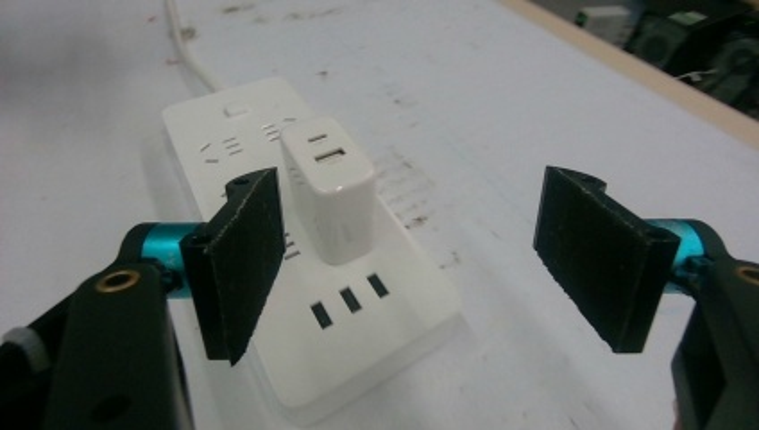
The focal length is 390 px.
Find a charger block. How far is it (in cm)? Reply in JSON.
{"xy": [326, 189], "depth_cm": 14.4}
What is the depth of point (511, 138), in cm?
28.9
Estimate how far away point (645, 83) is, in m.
0.353
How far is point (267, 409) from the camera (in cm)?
16.7
